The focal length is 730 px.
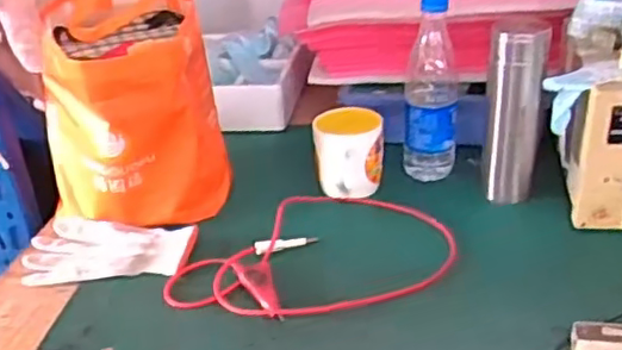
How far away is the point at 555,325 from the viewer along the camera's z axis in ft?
2.240

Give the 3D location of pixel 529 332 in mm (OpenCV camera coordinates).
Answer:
(205, 148, 676)

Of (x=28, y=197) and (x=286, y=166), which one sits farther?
(x=286, y=166)

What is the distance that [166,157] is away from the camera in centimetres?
81.6

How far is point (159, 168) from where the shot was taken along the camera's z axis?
821 mm

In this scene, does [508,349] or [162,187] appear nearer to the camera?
[508,349]

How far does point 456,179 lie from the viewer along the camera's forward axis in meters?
0.922

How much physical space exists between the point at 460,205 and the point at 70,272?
0.464 meters

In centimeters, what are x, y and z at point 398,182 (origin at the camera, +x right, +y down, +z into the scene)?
(11.3, 1.1, 94.3)

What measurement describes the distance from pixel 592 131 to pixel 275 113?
0.450 m

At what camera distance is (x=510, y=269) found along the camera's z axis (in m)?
0.814

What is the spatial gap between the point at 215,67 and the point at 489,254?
21.37 inches

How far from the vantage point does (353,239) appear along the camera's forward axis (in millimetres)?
879

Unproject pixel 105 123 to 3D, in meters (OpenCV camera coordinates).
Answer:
(-0.216, -0.054, 0.762)

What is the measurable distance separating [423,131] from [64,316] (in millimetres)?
464

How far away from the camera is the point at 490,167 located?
87.0cm

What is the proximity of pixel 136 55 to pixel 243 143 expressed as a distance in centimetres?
32.9

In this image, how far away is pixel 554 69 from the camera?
3.081ft

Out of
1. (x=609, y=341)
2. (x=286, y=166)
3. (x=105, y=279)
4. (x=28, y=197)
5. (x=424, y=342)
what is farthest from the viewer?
(x=286, y=166)

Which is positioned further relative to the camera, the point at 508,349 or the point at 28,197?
the point at 28,197

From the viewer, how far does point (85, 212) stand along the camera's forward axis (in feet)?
2.774

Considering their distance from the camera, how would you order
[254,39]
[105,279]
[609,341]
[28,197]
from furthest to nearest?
[254,39] → [28,197] → [105,279] → [609,341]

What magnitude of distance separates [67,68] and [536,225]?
0.546 meters
